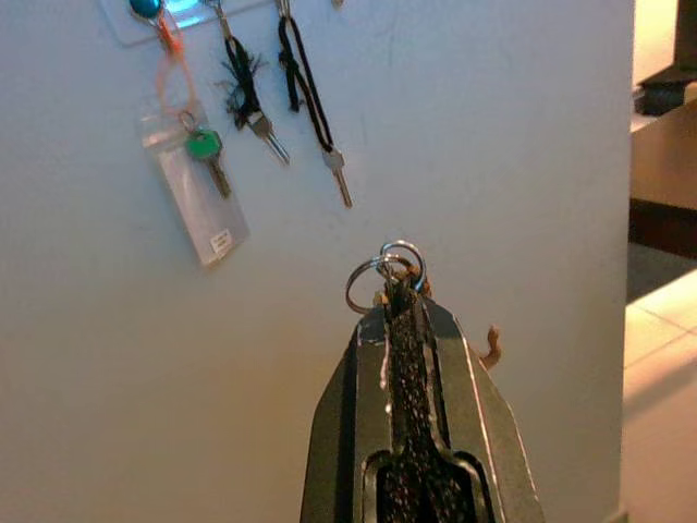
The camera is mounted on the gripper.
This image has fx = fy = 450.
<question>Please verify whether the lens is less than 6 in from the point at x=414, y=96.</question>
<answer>no</answer>
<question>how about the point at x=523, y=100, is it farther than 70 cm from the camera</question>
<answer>no</answer>
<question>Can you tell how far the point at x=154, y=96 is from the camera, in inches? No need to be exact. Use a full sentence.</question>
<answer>The camera sees the point at x=154, y=96 at a depth of 11 in.</answer>
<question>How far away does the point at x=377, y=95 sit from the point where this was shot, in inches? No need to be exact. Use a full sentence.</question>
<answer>Measured from the camera, the point at x=377, y=95 is 14 in away.</answer>
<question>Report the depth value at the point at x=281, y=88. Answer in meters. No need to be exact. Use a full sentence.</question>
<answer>The depth of the point at x=281, y=88 is 0.32 m.</answer>
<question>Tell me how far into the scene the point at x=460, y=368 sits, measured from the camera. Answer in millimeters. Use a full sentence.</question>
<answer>The distance between the lens and the point at x=460, y=368 is 78 mm.</answer>
